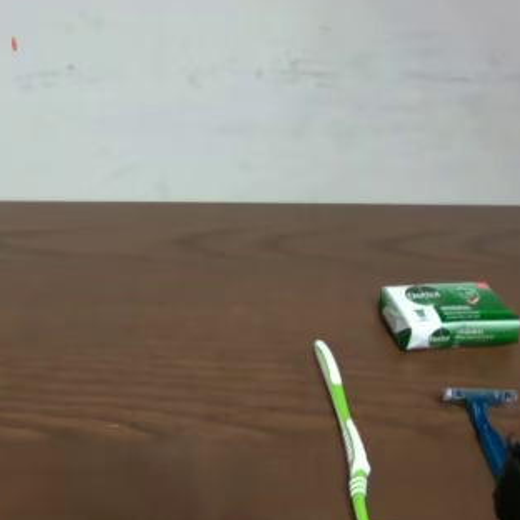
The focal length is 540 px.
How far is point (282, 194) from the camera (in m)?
0.614
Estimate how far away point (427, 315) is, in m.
0.383
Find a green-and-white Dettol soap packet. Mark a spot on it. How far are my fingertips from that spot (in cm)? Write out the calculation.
Where the fingertips would meet: at (223, 474), depth ≈ 9.5 cm
Green-and-white Dettol soap packet: at (442, 315), depth ≈ 38.3 cm
Forward = object depth - fingertip depth = 38.3 - 9.5 = 28.8 cm
Right of the fingertips ≈ 15.2 cm
Down from the fingertips ≈ -1.0 cm
Straight-line distance = √(forward² + right² + down²) = √(28.8² + 15.2² + (-1.0)²) = 32.6 cm
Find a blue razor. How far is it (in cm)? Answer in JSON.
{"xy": [479, 397], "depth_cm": 33.8}
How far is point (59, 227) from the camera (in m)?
0.557
